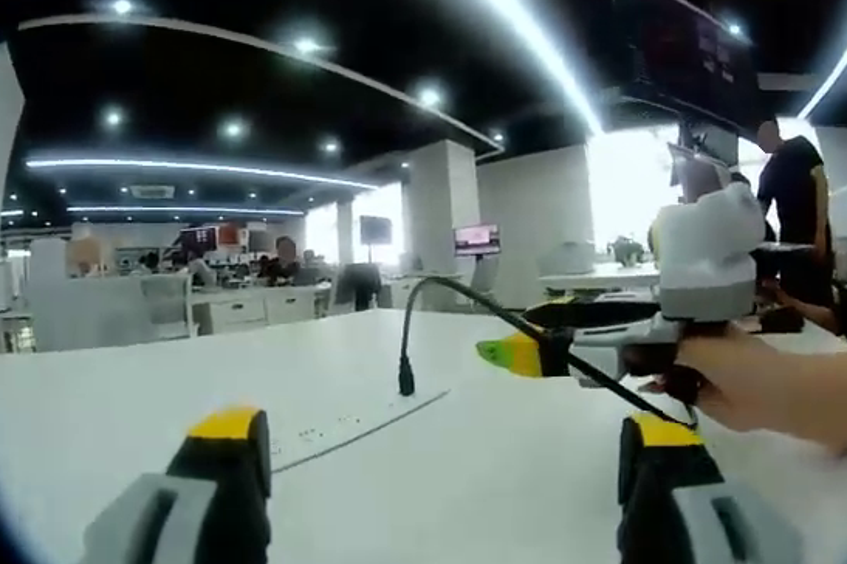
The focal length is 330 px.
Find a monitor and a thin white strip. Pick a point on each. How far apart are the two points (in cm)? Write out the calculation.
Monitor: at (471, 240), depth: about 417.1 cm
Thin white strip: at (344, 183), depth: about 579.8 cm
Difference across the image: about 246.1 cm
Depth difference = 579.8 - 417.1 = 162.7 cm
Distance = sqrt(difference across the image^2 + depth difference^2) = sqrt(246.1^2 + 162.7^2) = 295.0 cm
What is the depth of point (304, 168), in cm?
529.9
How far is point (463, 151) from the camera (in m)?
4.591
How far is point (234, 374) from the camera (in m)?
0.388
